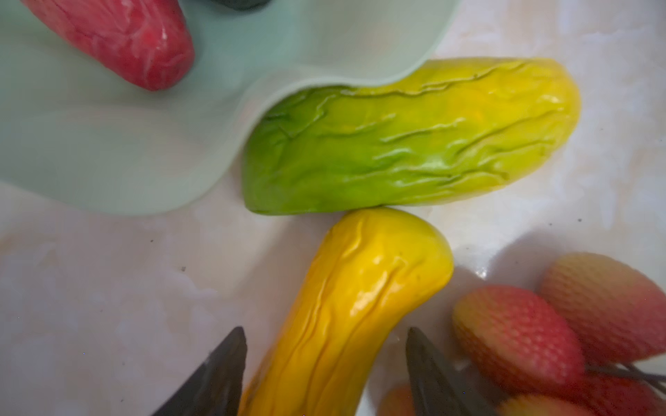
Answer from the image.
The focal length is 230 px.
Measured from the camera, the spot at pixel x=340, y=363 is 0.070 m away.
The camera is separated from the spot at pixel x=312, y=345 by 0.070 m.
In the real scene, the spot at pixel x=386, y=140 and the spot at pixel x=526, y=237 are separated by 0.095 m, point to point.
Measured from the camera, the closer of the spot at pixel x=386, y=140 and the spot at pixel x=97, y=249 is the spot at pixel x=386, y=140.
The real-world distance between the spot at pixel x=340, y=363 and the spot at pixel x=97, y=249 is approximately 0.130 m.
By my estimate, the spot at pixel x=216, y=334 is 0.114 m from the camera.
The spot at pixel x=312, y=345 lies at a distance from the spot at pixel x=216, y=334 of about 0.069 m.
Along the camera's viewing axis, the spot at pixel x=526, y=237 is 0.114 m out.
